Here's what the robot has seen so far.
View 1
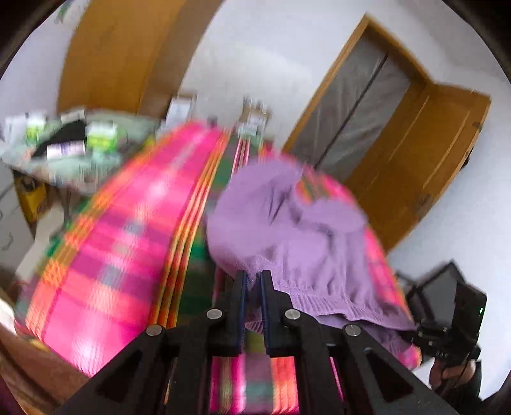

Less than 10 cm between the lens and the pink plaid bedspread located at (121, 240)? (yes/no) no
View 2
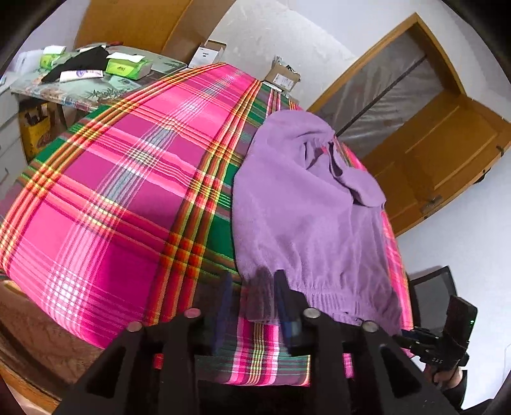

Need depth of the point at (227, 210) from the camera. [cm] 18.5
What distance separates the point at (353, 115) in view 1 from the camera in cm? 145.7
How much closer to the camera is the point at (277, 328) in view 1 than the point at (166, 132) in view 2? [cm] 11.5
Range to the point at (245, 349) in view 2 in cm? 12.5
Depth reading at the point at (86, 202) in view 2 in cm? 10.7
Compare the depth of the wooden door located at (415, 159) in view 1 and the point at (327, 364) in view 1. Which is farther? wooden door located at (415, 159) in view 1
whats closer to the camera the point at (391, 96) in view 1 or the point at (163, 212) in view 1 point at (163, 212) in view 1
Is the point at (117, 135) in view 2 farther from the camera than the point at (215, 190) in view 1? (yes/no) no
